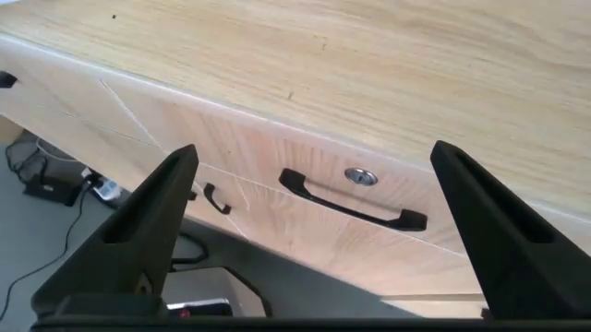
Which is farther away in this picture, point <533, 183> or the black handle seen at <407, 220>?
the black handle seen at <407, 220>
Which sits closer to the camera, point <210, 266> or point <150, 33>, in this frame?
point <150, 33>
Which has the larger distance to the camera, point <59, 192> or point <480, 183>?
point <59, 192>
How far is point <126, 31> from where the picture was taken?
23.3 cm
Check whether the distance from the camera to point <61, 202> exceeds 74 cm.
yep
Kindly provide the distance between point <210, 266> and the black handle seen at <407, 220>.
87.8 cm
